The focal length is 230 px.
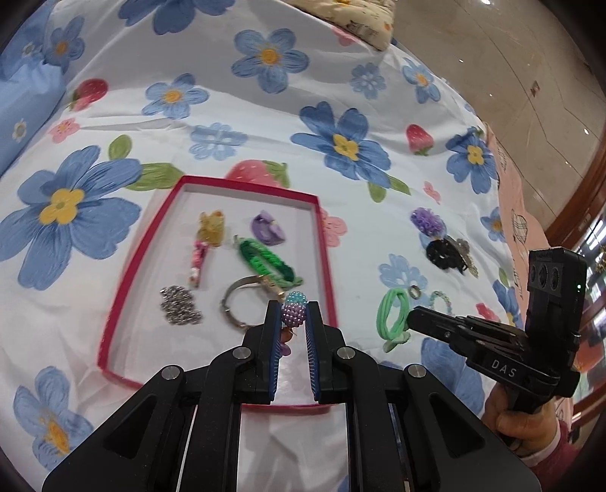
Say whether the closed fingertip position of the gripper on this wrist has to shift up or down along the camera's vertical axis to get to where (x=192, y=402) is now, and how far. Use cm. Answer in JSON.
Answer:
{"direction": "down", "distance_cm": 1.9}

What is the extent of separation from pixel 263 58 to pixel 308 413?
61.0 cm

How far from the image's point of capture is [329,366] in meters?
0.073

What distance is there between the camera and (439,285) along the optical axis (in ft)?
1.167

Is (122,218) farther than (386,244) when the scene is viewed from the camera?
No

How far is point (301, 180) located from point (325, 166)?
0.092 meters

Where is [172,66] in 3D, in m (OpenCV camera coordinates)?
(-0.262, -0.403, 0.344)

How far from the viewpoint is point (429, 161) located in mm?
630

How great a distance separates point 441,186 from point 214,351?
2.526 ft

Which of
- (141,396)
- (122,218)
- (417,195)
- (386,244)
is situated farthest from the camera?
(417,195)

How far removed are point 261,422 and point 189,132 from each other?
47.1 cm

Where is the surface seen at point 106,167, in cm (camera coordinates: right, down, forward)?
(-30.5, -13.4, 27.6)

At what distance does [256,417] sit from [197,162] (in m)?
0.391

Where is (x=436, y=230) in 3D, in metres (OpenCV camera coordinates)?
(0.322, -0.042, 0.452)

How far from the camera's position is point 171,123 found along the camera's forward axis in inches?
14.55

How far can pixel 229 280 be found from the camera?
0.824 feet

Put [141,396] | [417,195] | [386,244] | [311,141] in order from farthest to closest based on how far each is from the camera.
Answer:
[417,195], [311,141], [386,244], [141,396]

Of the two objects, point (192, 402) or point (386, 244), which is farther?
point (386, 244)

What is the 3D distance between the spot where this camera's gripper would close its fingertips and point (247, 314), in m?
0.113

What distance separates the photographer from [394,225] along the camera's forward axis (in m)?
0.416

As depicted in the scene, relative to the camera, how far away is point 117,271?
20.6 cm

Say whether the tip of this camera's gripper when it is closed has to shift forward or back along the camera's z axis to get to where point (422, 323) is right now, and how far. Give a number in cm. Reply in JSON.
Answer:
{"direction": "forward", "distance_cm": 3.5}

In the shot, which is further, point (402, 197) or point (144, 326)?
point (402, 197)

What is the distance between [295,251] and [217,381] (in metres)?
0.247

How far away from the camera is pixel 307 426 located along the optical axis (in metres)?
0.159

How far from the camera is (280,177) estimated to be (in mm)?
390

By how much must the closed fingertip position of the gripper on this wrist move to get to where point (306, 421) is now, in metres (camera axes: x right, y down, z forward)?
(0.012, 0.114, 0.032)
